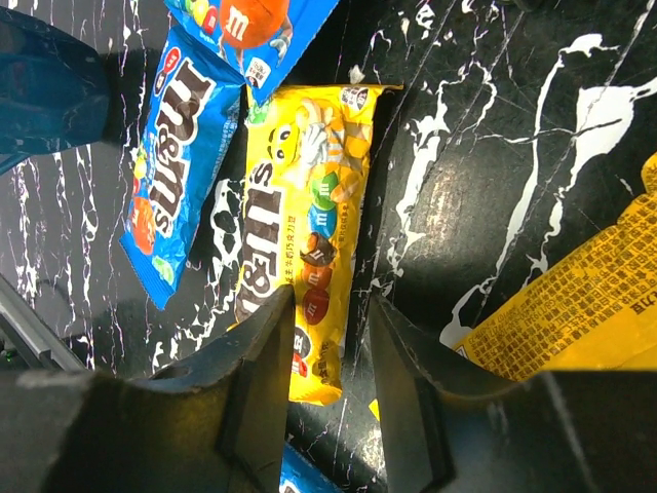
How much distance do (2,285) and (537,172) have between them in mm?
574

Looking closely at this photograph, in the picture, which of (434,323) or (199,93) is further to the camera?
(199,93)

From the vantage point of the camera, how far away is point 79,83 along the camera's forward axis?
9.10 inches

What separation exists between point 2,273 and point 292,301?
1.598ft

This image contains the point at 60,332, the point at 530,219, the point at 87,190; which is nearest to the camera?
the point at 530,219

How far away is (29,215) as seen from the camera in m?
0.377

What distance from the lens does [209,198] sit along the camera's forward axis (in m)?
0.207

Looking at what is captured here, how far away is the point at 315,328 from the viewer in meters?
0.147

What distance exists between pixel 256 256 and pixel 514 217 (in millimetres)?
93

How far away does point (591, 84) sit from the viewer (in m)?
0.104

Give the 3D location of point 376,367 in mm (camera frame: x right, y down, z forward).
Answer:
(14, 36, 125)

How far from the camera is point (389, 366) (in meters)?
0.097

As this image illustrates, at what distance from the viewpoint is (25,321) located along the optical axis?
43.6cm

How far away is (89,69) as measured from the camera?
0.239 m

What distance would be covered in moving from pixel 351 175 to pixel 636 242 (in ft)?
0.263

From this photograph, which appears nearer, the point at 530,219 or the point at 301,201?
the point at 530,219

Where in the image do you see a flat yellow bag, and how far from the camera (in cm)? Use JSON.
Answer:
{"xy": [309, 205], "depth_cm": 13.7}

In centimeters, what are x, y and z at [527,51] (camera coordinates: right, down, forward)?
(5.5, -5.6, 11.2)
